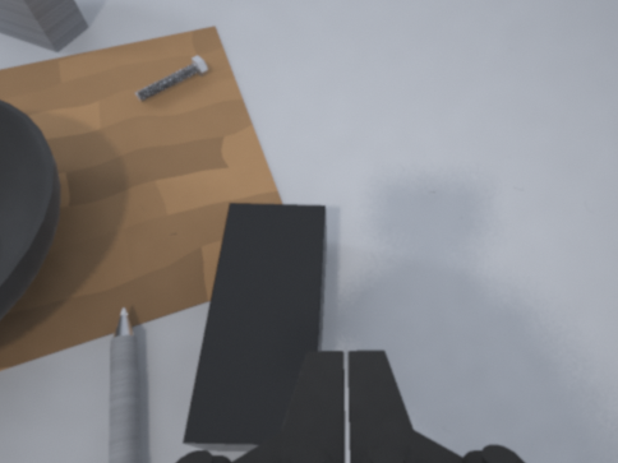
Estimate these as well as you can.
[request] What distance separates the block near column 258, row 324 from the camera in inches?
[reply] 7.4
[request] Tell me the distance from the viewpoint to the spot at column 270, row 384. In inches, please.
[reply] 6.9
[request] What's the z-distance of the bolt near column 174, row 79 from the camera in inches?
[reply] 12.6
[request] What's the z-distance of the spot at column 8, row 228 from the camera in inches?
[reply] 10.4
[request] Would you say the spot at column 65, row 116 is behind the spot at column 111, row 355, depth-wise, from the camera's view? (Y/N)
[reply] Y.
[request] Tell me the distance from the viewpoint to the marker near column 123, row 424. In inches, please.
[reply] 7.7
